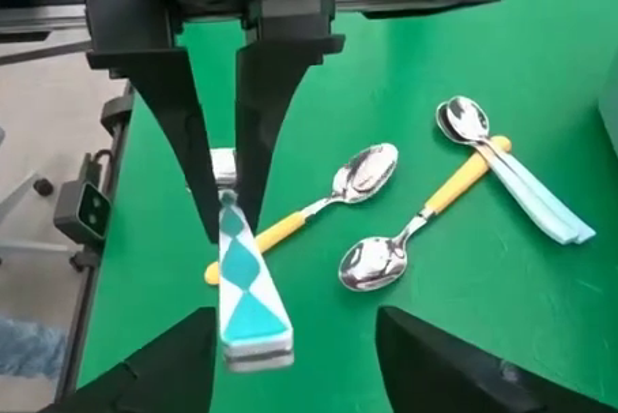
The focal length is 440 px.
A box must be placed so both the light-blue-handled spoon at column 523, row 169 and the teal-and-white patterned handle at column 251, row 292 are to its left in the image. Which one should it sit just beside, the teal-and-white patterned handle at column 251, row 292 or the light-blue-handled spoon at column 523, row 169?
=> the light-blue-handled spoon
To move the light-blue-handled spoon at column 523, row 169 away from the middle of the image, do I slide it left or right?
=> right
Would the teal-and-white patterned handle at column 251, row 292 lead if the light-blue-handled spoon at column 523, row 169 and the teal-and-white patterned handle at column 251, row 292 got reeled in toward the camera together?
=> yes
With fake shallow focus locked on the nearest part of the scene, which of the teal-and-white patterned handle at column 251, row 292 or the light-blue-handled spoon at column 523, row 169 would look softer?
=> the light-blue-handled spoon
